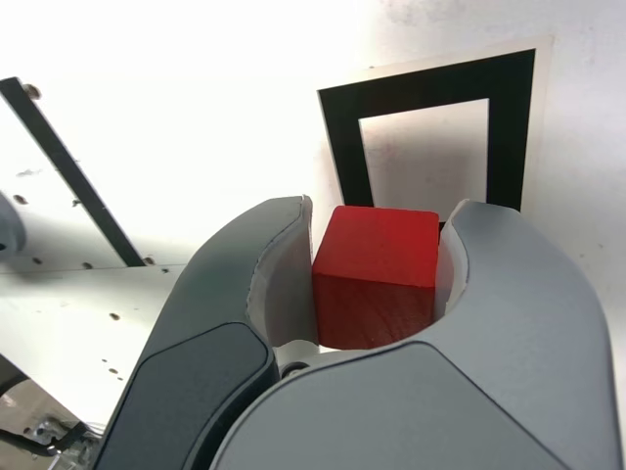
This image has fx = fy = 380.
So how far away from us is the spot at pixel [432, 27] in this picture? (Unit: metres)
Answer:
Looks like 0.164 metres.
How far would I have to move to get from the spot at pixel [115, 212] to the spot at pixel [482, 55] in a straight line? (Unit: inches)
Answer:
Looks like 9.8 inches.
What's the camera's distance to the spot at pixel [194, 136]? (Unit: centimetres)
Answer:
22.2 centimetres, roughly.
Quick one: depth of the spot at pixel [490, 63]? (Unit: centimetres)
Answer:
Depth: 16.8 centimetres.
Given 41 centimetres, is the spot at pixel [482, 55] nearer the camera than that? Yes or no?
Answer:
Yes.
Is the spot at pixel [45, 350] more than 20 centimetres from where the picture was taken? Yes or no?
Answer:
Yes.
